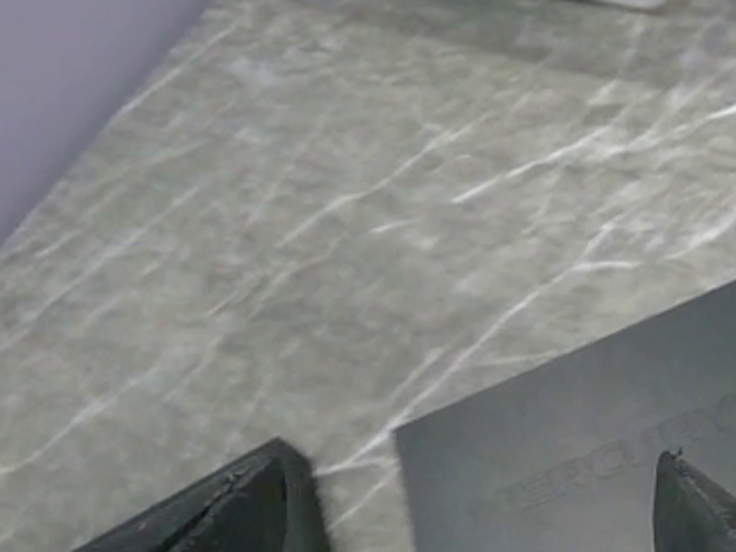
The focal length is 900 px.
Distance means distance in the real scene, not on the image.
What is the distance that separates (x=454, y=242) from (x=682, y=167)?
0.368 ft

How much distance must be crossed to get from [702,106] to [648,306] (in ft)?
0.356

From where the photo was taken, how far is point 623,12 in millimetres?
466

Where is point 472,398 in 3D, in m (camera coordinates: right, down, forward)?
(0.041, 0.048, 0.347)

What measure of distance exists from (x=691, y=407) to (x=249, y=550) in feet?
0.699

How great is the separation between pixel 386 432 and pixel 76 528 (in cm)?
17.4

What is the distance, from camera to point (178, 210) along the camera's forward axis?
0.562 meters

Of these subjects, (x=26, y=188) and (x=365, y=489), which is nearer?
(x=365, y=489)

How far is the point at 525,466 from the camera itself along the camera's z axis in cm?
31.8

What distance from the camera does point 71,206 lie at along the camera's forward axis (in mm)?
625

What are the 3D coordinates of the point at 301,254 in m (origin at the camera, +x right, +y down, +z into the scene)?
(-0.033, -0.011, 0.486)

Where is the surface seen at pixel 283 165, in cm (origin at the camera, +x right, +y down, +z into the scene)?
(-4.7, -6.2, 53.6)

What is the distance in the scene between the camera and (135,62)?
71.4cm

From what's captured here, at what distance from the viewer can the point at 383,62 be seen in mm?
543

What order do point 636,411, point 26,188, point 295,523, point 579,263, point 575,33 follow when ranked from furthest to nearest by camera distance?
point 26,188 > point 575,33 > point 579,263 > point 295,523 > point 636,411

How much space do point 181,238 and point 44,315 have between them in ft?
0.330

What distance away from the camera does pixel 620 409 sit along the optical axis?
311 millimetres

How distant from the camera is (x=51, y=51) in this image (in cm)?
67.4

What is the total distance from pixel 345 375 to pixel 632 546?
0.177m

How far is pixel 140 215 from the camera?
579 mm

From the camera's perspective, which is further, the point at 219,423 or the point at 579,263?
the point at 219,423

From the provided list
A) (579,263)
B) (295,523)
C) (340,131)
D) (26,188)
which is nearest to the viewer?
(295,523)

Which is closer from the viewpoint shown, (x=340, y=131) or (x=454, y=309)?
(x=454, y=309)
